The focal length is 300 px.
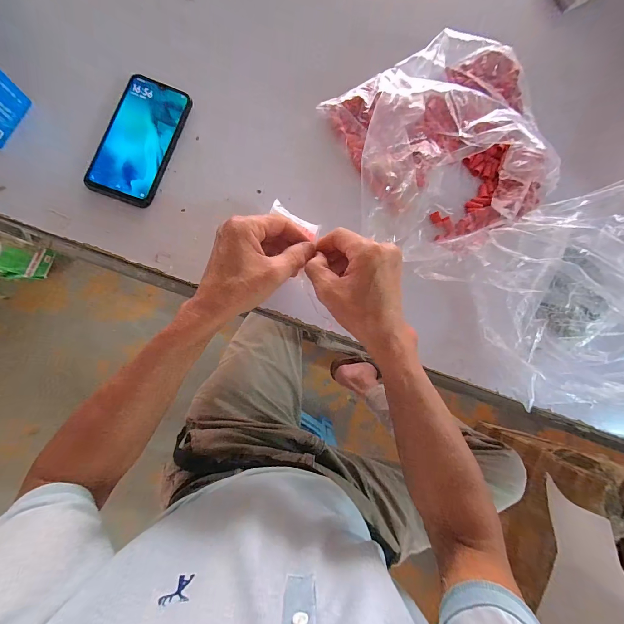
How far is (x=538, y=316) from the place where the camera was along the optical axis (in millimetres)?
391

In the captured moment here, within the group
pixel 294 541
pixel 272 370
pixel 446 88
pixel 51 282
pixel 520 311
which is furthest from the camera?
pixel 51 282

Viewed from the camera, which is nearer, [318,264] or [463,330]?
[318,264]

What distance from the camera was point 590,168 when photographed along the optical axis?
0.491 m

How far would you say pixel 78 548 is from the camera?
0.770 feet

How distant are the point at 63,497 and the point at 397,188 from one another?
0.468m

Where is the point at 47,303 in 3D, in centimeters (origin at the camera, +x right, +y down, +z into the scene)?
(-96.0, -3.2, 110.1)

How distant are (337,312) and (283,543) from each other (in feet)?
0.714

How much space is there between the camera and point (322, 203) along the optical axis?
40.8 centimetres

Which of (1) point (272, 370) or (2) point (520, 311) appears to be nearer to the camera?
(2) point (520, 311)

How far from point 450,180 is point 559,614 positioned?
104.7 centimetres

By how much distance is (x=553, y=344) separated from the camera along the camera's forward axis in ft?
1.366

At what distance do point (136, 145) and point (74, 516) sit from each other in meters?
0.393

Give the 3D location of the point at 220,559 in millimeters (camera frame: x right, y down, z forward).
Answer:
(-75, 202, 247)

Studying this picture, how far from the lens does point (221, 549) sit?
0.839 feet

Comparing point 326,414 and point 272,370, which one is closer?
point 272,370

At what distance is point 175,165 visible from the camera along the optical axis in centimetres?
38.2

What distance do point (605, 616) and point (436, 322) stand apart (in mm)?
781

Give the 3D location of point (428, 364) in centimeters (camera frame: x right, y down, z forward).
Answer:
(16.1, 7.3, 42.0)

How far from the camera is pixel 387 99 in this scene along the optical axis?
0.363m

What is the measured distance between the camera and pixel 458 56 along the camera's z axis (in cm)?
44.7

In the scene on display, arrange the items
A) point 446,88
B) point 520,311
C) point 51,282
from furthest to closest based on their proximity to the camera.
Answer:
point 51,282, point 520,311, point 446,88

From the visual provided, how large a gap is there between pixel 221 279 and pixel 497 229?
34.9 centimetres
